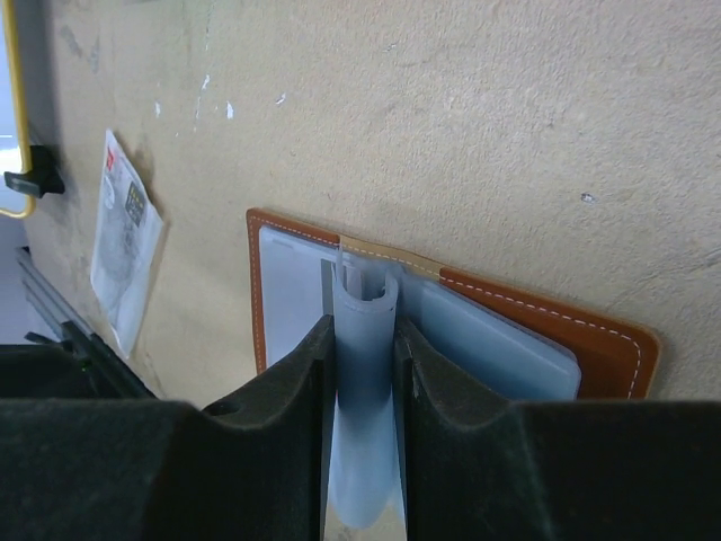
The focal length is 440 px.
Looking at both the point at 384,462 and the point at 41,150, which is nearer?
the point at 384,462

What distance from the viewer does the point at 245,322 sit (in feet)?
0.751

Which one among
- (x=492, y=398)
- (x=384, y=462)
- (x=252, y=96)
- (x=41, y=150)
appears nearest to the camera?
(x=492, y=398)

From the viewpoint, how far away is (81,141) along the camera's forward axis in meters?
0.330

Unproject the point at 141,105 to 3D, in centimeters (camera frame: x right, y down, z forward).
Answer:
(-12.9, -9.8, 25.0)

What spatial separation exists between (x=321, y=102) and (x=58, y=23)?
0.902 ft

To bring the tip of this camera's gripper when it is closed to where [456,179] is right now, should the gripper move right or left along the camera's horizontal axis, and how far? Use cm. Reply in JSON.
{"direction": "right", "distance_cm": 2.7}

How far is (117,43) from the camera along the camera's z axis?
25.1 cm

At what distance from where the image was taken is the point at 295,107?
0.164m

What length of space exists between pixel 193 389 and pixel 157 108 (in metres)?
0.180

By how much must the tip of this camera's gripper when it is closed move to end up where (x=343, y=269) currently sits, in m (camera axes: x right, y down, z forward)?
(-0.006, -0.018, -0.014)

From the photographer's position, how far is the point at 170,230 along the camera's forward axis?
0.860 ft

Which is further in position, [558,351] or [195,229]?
[195,229]

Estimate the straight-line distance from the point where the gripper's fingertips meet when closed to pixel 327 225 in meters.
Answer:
0.042

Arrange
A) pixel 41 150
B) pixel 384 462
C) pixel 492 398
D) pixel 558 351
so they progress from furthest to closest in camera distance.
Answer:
pixel 41 150 → pixel 384 462 → pixel 558 351 → pixel 492 398

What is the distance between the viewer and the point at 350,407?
0.141 m

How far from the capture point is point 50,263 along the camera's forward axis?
1.659ft

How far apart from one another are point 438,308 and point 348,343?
0.093ft

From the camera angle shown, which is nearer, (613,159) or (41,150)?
(613,159)

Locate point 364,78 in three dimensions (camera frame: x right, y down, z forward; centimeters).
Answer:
(-0.1, -6.3, 14.0)

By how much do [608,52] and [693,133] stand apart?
25mm

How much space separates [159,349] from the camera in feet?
1.072

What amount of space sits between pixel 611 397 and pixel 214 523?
0.101 metres

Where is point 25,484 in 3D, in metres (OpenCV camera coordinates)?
(-0.024, 0.015, 0.031)

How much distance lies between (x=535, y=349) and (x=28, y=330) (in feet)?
2.484

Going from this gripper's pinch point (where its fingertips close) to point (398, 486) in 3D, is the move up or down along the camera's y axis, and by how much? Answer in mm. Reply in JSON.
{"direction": "down", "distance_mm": 63}

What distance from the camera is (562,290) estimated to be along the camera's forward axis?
114 millimetres
